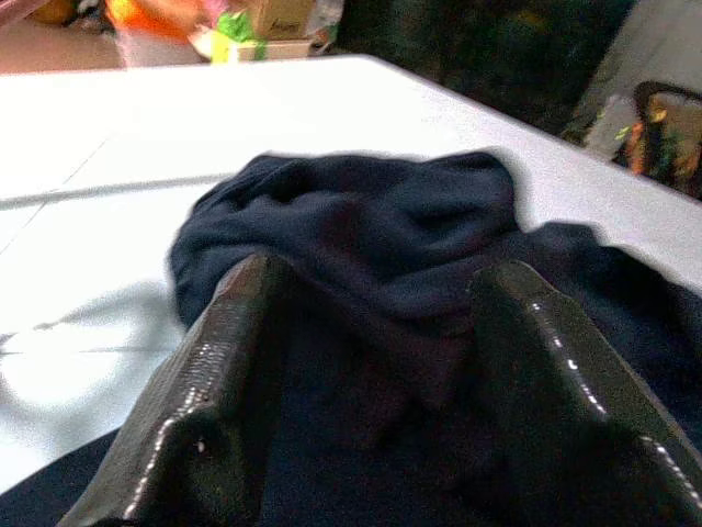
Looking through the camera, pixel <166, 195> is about 10.8in away.
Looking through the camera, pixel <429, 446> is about 5.1in away.
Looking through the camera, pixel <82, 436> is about 6.0in away.
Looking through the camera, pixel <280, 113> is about 16.7in away.
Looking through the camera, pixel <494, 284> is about 3.6in away.
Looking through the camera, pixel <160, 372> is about 2.5in away.
